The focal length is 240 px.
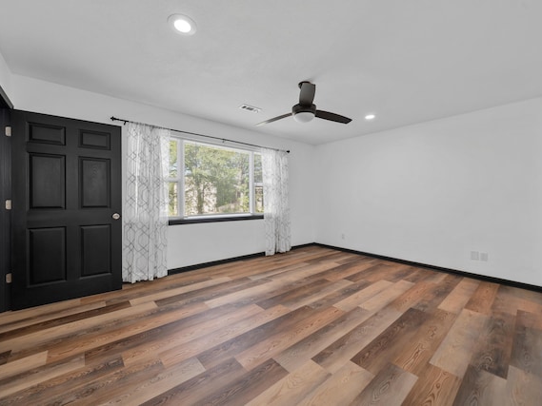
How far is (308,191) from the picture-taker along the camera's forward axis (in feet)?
19.3

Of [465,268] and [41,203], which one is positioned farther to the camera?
[465,268]

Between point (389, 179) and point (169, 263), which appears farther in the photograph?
point (389, 179)

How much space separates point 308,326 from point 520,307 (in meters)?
2.40

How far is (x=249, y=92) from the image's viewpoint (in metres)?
3.05

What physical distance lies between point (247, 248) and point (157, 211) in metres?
1.86

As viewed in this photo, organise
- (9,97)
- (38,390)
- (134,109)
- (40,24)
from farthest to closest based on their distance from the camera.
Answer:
(134,109)
(9,97)
(40,24)
(38,390)

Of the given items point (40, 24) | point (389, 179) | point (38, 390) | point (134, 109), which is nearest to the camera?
point (38, 390)

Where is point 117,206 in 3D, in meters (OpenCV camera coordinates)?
(-2.00, 0.05, 3.14)

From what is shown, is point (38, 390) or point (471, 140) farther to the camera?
point (471, 140)

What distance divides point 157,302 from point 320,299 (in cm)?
187

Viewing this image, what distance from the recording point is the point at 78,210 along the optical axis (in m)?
2.88

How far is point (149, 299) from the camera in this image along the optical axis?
9.35 ft

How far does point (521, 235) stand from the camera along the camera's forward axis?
3344 millimetres

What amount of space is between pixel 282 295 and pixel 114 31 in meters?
3.07

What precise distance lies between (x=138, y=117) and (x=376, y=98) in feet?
10.8

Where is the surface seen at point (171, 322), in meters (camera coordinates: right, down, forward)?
(-0.95, 1.15, 2.32)

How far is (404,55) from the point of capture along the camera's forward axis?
90.0 inches

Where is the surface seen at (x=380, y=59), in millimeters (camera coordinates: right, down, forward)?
(1040, -1370, 2353)

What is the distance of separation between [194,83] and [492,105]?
4014 millimetres

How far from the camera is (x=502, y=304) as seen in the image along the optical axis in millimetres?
2787

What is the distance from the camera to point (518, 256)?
11.0ft

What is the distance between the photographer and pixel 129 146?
11.0ft
